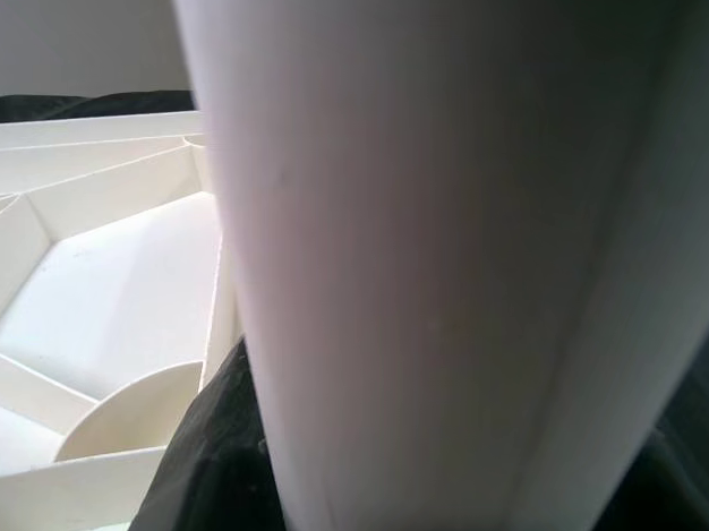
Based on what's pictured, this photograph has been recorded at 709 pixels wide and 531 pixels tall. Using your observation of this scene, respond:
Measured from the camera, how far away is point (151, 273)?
0.776ft

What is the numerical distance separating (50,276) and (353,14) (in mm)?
256

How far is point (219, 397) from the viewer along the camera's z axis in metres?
0.065

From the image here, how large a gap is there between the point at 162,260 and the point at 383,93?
230 mm

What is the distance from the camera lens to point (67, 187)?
270mm

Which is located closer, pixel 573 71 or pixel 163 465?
pixel 573 71

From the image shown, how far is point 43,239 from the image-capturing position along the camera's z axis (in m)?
0.262

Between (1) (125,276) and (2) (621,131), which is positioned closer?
(2) (621,131)

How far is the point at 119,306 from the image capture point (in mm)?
215

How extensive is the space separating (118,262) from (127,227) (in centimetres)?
3.9

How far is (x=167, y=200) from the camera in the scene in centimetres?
29.7

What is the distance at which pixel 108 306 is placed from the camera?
0.706 feet

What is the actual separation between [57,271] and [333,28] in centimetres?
25.7

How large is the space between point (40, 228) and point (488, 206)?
29.2 cm

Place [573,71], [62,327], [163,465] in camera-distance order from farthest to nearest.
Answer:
[62,327]
[163,465]
[573,71]

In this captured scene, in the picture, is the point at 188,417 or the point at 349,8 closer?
the point at 349,8

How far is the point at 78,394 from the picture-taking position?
16.6 cm

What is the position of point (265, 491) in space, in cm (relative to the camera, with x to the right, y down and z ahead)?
(-1.2, 3.0, 6.1)

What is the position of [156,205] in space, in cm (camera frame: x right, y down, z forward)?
(-12.7, -3.9, 29.5)

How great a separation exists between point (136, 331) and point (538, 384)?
18.7 cm

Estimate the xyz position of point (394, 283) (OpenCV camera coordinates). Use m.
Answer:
(0.004, 0.002, 0.048)

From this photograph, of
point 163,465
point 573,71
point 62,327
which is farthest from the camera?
point 62,327

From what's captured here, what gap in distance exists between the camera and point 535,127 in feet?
0.131
